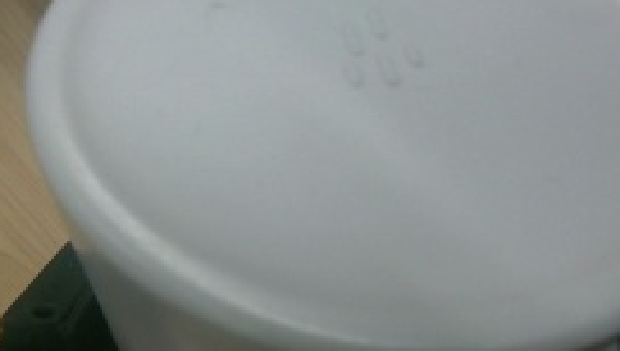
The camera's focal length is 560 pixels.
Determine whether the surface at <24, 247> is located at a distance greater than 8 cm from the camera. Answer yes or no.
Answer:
Yes.
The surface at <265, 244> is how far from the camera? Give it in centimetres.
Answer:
5.2 cm.
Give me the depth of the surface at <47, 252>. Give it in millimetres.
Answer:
205 mm.
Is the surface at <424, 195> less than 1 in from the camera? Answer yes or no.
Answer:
No.
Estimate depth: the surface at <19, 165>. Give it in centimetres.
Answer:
23.4 cm.
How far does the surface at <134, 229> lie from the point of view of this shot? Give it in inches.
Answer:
2.0 in.
